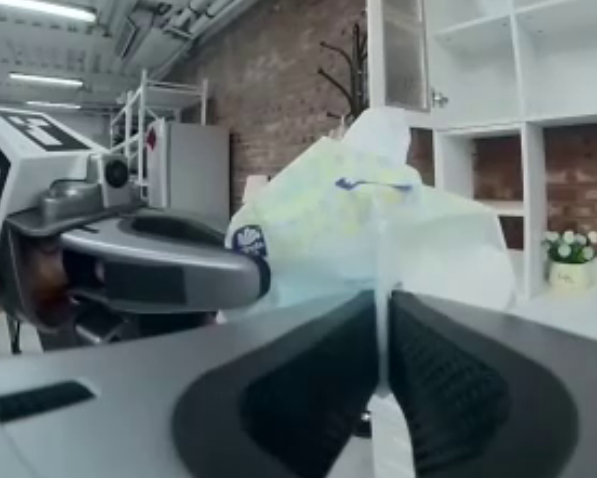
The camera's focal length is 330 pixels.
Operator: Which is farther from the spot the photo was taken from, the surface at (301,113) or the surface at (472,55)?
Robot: the surface at (301,113)
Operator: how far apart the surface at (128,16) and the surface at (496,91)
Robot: around 3.96 m
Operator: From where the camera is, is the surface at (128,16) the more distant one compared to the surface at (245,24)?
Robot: yes
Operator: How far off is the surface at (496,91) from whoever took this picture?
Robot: around 0.92 m
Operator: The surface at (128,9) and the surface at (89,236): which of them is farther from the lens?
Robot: the surface at (128,9)
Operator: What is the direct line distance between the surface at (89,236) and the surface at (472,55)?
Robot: around 1.26 m
